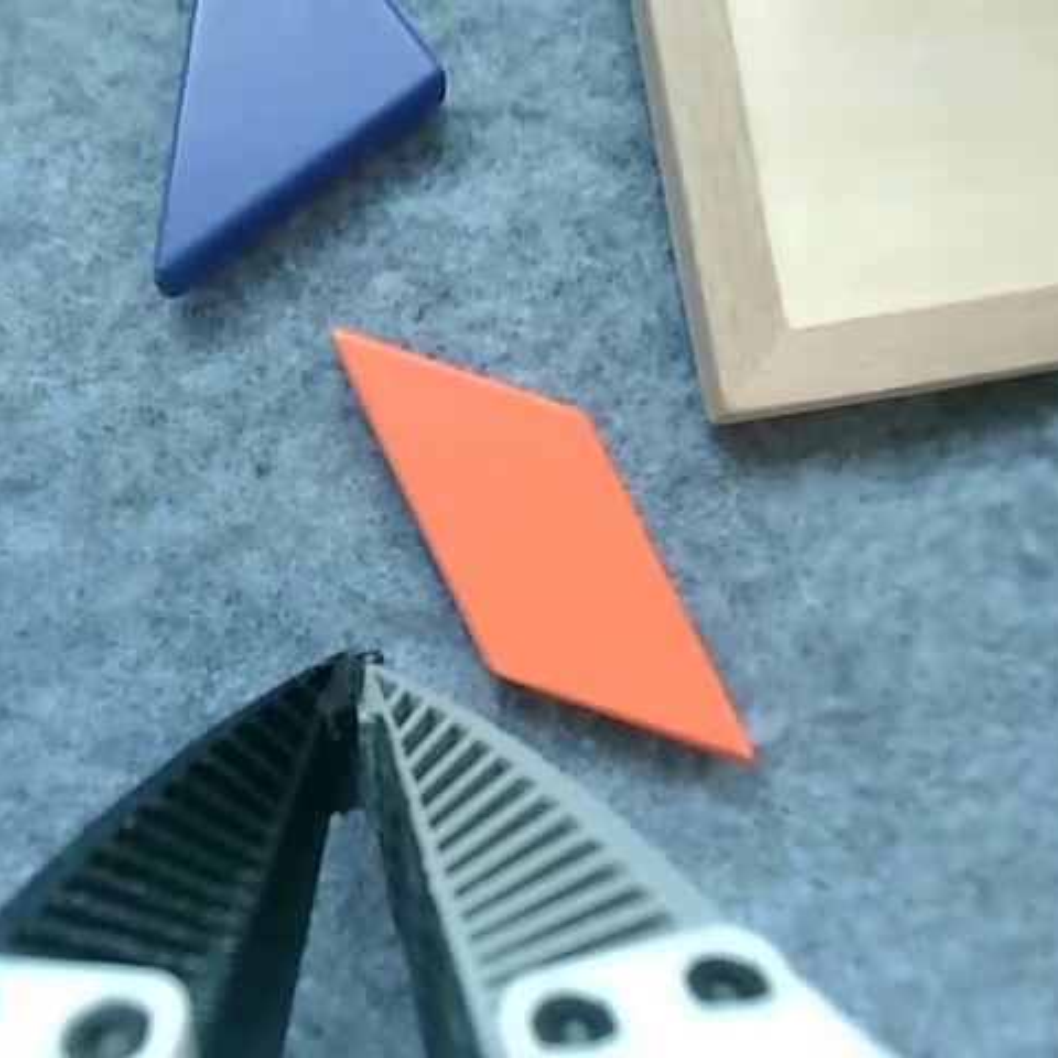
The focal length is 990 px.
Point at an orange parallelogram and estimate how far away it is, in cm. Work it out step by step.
Pixel: (541, 541)
Endpoints: (450, 589), (629, 500)
Apparent size = √((629 − 450)² + (589 − 500)²) = 200 px
True size ≈ 2.5 cm
Distance = focal length × true size ÷ apparent size = 990 × 2.5 ÷ 200 = 12.4 cm
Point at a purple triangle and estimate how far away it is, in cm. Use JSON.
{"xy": [276, 100], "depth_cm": 12.7}
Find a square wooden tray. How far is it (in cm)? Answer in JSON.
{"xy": [717, 265], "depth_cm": 12.4}
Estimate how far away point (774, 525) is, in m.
0.131
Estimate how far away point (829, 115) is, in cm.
13.0
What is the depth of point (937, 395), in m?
0.130
